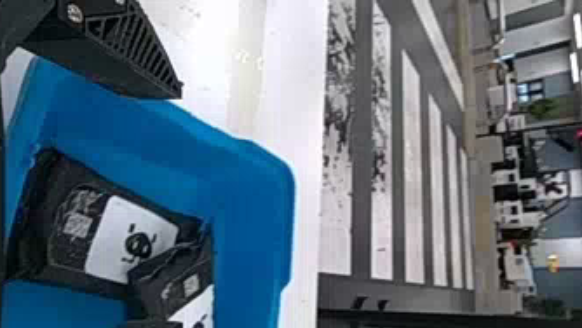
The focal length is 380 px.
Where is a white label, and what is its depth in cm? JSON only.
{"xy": [135, 236], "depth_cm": 28.1}
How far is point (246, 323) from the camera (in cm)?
35.9
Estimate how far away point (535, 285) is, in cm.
672.7
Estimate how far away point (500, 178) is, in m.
6.886
